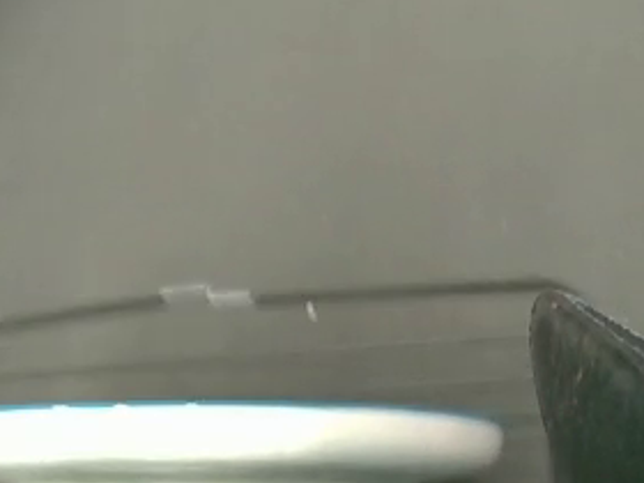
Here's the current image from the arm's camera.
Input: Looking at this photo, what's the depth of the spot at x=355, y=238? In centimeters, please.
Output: 48.1 centimeters
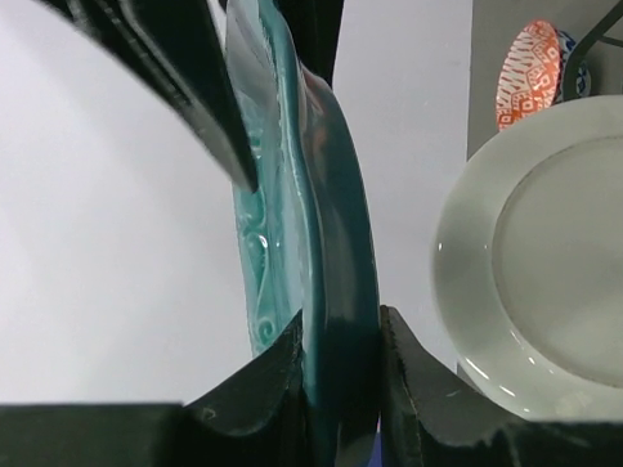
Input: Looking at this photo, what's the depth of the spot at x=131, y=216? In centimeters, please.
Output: 70.4 centimeters
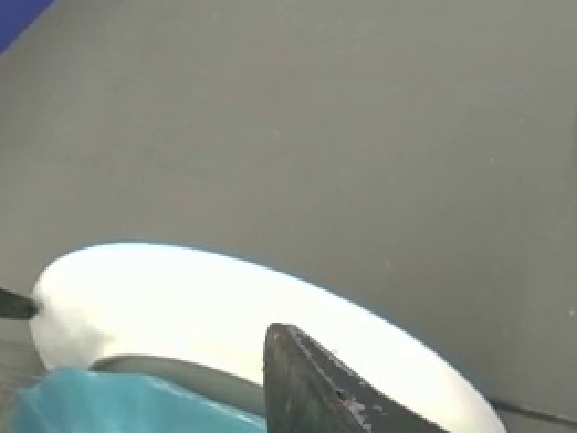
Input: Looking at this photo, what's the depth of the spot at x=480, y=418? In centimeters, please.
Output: 29.9 centimeters
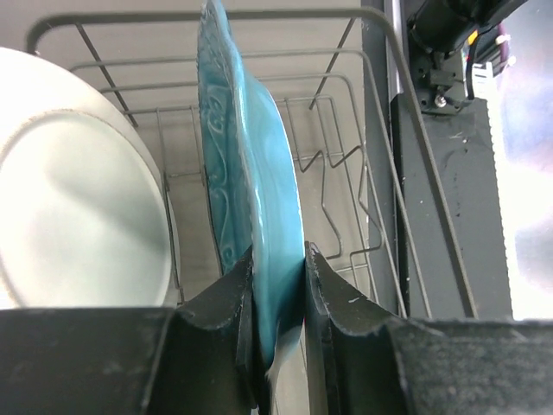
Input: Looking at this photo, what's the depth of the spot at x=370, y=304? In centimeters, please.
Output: 8.2 centimeters
